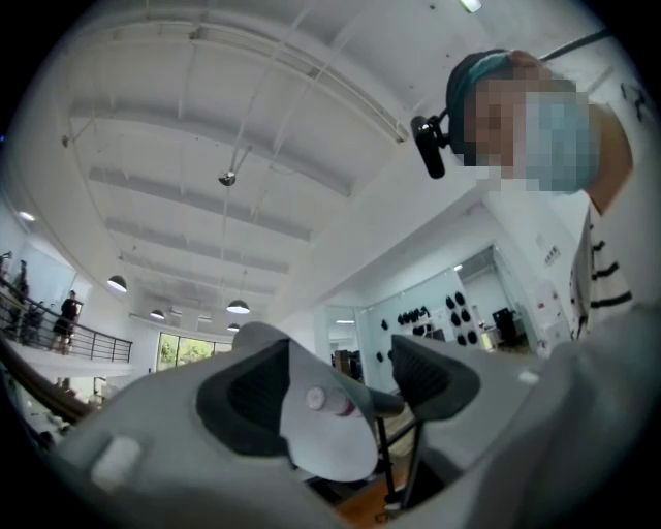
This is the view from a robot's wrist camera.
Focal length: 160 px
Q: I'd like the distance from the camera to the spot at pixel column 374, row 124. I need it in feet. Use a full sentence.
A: The distance between the lens and the spot at pixel column 374, row 124 is 5.1 feet.
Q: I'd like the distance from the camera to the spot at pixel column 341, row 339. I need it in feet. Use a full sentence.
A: The distance between the lens and the spot at pixel column 341, row 339 is 12.5 feet.
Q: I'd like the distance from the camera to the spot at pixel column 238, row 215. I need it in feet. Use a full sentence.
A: The distance between the lens and the spot at pixel column 238, row 215 is 9.3 feet.
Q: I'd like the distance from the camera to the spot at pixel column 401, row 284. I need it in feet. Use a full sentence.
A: The distance between the lens and the spot at pixel column 401, row 284 is 11.7 feet.
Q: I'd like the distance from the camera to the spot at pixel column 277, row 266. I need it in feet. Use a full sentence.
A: The distance between the lens and the spot at pixel column 277, row 266 is 14.2 feet.
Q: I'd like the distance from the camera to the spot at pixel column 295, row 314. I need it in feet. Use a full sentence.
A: The distance between the lens and the spot at pixel column 295, row 314 is 12.3 feet.
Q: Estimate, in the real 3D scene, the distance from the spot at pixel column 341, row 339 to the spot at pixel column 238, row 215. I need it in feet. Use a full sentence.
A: Taking depth into account, the spot at pixel column 341, row 339 and the spot at pixel column 238, row 215 are 12.5 feet apart.
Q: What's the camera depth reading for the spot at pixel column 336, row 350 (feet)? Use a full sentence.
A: Along the camera's viewing axis, the spot at pixel column 336, row 350 is 7.0 feet out.
